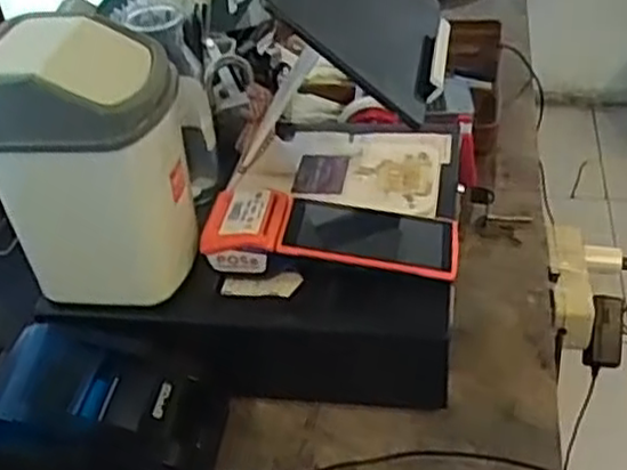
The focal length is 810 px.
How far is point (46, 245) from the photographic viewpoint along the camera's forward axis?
2.144ft

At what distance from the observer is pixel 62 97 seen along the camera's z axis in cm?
56.0

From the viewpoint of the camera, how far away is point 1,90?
56.2cm

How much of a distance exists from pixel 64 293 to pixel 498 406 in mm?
382

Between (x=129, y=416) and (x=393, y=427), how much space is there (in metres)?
0.22

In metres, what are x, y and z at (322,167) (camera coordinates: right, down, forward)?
(0.009, -0.067, 0.801)

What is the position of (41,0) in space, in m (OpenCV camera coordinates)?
(-0.559, -0.483, 1.673)

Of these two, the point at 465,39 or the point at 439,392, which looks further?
the point at 465,39

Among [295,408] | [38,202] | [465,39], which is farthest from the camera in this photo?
[465,39]

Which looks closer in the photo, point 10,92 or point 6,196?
point 10,92

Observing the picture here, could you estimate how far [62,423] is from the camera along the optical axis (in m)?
0.60

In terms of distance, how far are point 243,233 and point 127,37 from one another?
182mm

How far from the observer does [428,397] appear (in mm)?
683

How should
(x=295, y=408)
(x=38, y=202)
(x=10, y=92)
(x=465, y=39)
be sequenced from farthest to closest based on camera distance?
(x=465, y=39)
(x=295, y=408)
(x=38, y=202)
(x=10, y=92)

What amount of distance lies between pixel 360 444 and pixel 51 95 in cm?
37.3

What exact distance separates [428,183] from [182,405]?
0.31 m

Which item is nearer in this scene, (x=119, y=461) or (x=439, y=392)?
(x=119, y=461)

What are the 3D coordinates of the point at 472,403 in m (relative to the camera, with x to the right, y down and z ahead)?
(0.136, 0.145, 0.692)

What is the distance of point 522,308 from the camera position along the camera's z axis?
0.80m

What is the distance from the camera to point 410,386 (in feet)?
2.22

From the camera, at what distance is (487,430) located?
0.67 m

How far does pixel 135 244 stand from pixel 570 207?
2.02 m

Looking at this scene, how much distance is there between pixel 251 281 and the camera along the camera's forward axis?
0.70 meters
